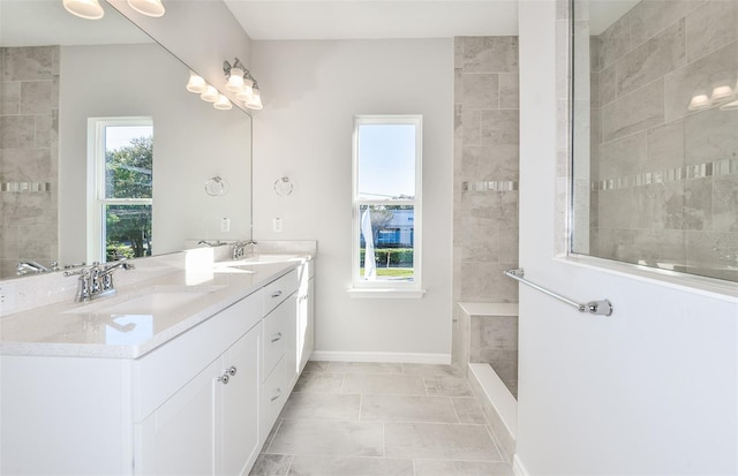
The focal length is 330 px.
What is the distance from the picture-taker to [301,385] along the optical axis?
8.02ft

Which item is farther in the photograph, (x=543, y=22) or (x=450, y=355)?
(x=450, y=355)

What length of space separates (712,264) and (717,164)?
66 centimetres

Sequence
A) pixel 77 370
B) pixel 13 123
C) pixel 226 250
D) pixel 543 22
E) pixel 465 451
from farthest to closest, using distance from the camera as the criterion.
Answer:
pixel 226 250 → pixel 465 451 → pixel 543 22 → pixel 13 123 → pixel 77 370

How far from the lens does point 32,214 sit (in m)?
1.12

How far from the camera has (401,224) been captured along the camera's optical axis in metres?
2.96

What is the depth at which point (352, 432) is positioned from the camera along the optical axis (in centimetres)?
189

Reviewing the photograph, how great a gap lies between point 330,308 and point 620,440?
2.28 meters

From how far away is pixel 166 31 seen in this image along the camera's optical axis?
1.83 meters

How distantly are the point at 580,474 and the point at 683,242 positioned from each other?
805mm

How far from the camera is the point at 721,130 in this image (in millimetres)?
1273

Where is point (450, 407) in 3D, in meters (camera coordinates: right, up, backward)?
(0.53, -1.11, -2.18)

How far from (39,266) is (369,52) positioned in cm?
268

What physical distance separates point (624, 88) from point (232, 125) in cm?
245

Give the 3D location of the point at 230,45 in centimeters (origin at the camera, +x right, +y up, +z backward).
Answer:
(-106, 147, -254)

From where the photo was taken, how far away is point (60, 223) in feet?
4.00

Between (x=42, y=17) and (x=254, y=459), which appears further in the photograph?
(x=254, y=459)

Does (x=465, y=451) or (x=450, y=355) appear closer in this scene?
(x=465, y=451)

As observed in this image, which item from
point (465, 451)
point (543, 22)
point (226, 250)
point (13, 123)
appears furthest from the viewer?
point (226, 250)

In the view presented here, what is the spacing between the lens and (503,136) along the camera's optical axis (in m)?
2.83

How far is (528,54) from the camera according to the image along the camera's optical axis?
4.73 feet

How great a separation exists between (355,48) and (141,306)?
2583mm

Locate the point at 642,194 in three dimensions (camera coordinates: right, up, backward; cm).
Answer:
(103, 16, -125)
